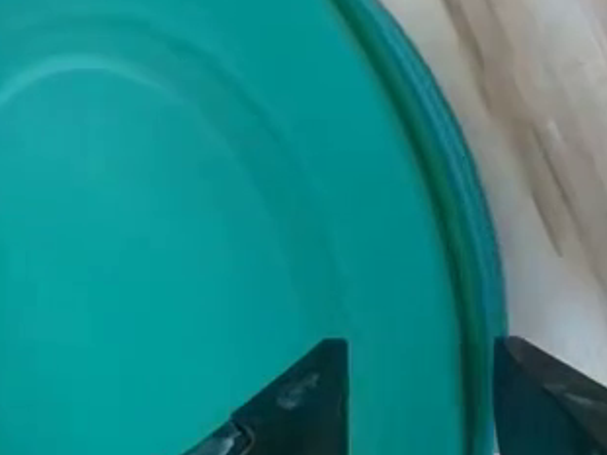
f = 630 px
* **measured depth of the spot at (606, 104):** 0.162 m
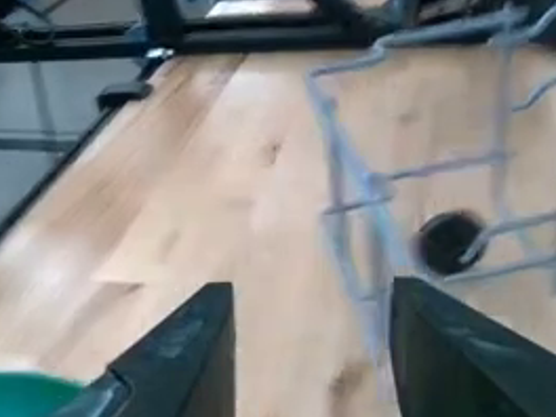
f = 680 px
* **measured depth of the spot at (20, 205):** 0.558 m
